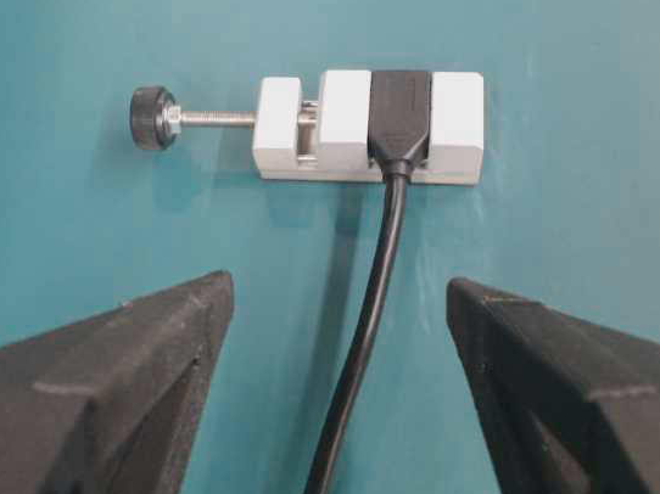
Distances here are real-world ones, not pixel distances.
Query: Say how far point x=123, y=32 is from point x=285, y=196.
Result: roughly 8.9 cm
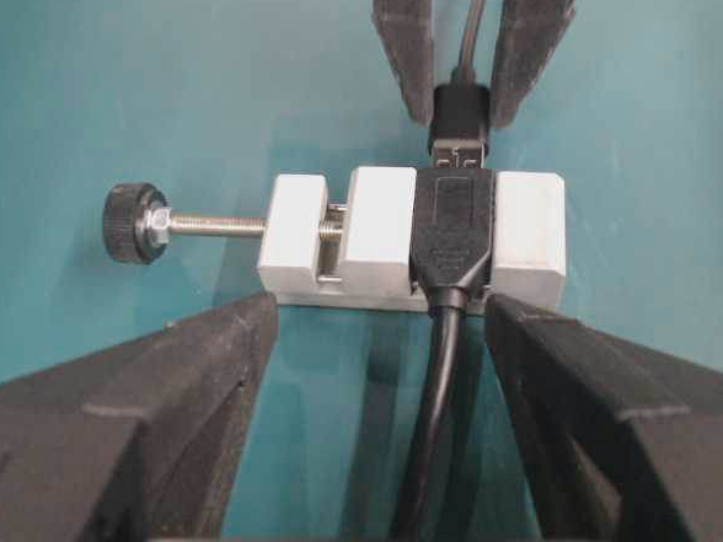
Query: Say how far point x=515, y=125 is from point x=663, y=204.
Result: roughly 4.2 cm
